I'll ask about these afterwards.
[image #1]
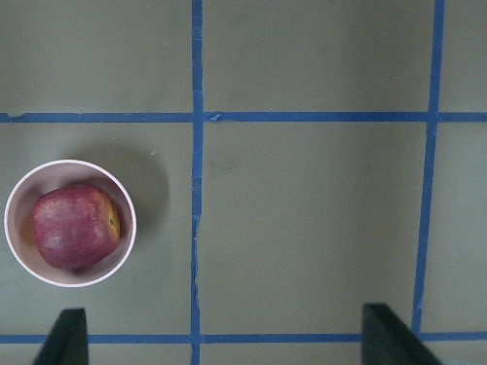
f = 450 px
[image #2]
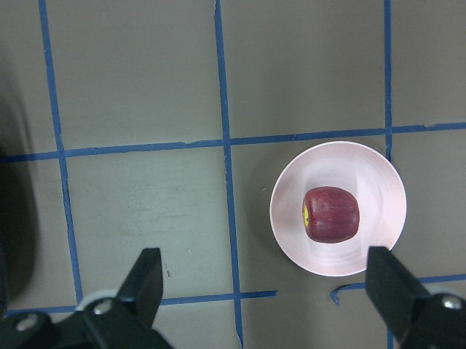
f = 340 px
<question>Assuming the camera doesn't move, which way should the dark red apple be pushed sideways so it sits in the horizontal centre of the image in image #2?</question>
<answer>left</answer>
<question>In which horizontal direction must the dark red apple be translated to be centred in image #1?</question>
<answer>right</answer>
